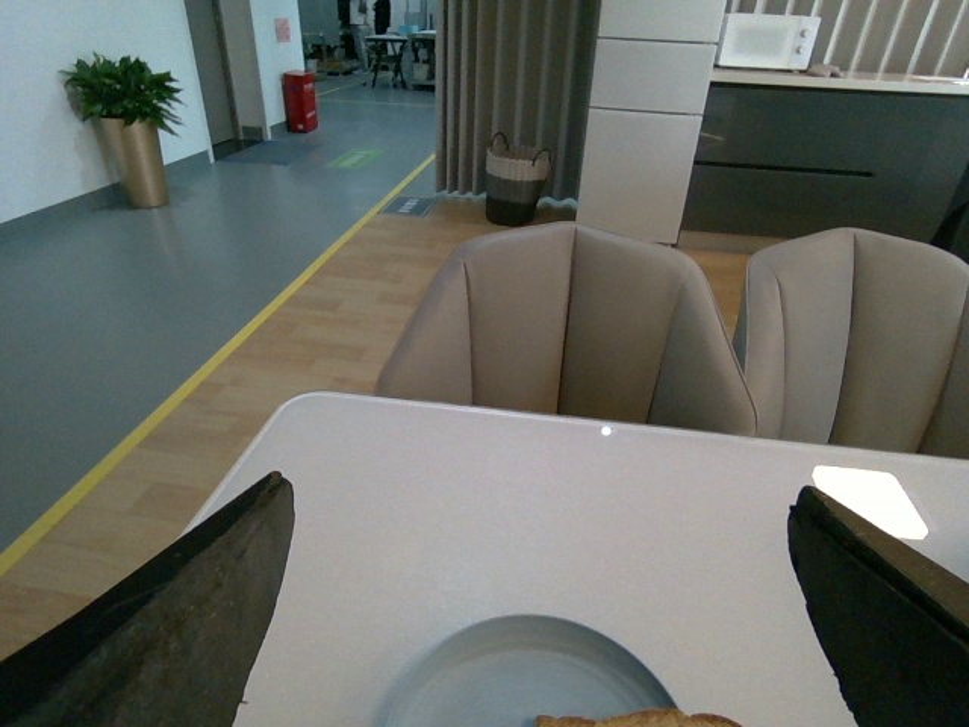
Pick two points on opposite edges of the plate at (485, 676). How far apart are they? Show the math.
Real span ≈ 17.2 cm
Edges: (412, 670), (648, 670)
Span in pixels = 648 − 412 = 236 px
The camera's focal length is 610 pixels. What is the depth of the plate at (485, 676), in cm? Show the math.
Distance from the camera = focal length × real span / span in pixels = 610 × 17.2 / 236 = 44.5 cm
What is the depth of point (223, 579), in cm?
7.7
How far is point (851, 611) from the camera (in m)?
0.08
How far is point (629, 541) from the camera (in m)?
0.57
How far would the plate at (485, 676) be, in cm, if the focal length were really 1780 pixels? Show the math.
Distance from the camera = focal length × real span / span in pixels = 1780 × 17.2 / 236 = 129.7 cm
